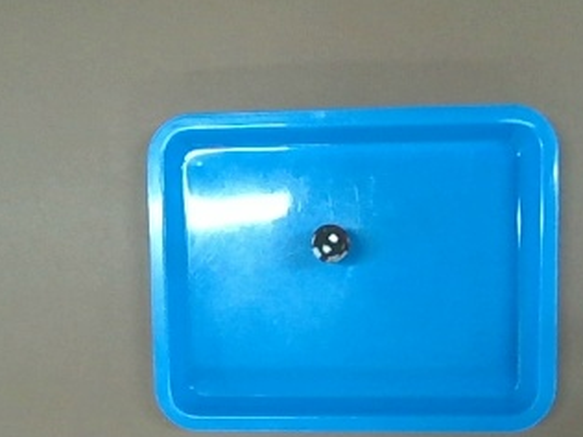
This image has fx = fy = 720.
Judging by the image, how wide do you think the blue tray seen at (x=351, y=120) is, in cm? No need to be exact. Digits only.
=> 33
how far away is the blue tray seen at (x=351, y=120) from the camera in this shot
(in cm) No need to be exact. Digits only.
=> 57
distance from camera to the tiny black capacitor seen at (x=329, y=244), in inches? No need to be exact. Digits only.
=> 22
